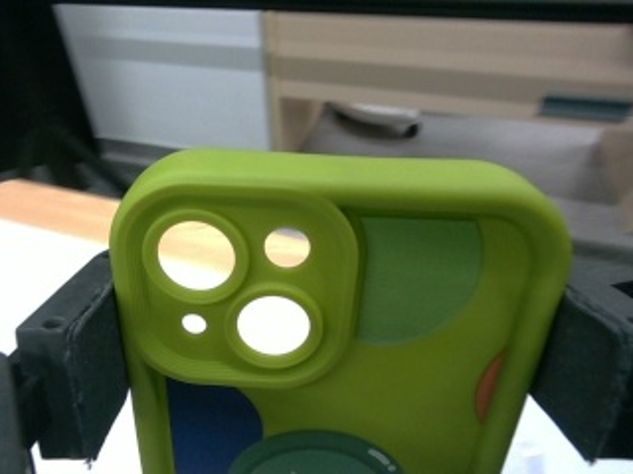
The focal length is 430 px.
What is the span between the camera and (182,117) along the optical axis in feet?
5.190

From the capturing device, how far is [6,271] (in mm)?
425

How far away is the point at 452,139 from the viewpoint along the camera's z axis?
187.2cm

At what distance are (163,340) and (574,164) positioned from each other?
1.949 metres

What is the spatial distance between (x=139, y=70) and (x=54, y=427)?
1677mm

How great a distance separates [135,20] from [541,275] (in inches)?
64.12

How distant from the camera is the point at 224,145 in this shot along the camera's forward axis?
5.312 ft

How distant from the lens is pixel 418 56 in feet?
4.079

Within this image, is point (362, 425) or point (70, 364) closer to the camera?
point (70, 364)

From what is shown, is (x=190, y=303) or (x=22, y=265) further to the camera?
(x=22, y=265)

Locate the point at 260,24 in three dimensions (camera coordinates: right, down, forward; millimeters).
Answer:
(-171, -643, 1283)

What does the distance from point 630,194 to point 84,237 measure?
1618 millimetres

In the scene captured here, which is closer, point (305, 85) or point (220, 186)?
point (220, 186)

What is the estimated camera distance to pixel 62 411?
0.062 meters

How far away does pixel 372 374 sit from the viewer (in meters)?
0.079

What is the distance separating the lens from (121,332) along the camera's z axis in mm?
75

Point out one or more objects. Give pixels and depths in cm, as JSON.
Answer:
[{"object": "case", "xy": [416, 326], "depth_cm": 7.7}]

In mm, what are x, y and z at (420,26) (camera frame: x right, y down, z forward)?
(279, -572, 1188)
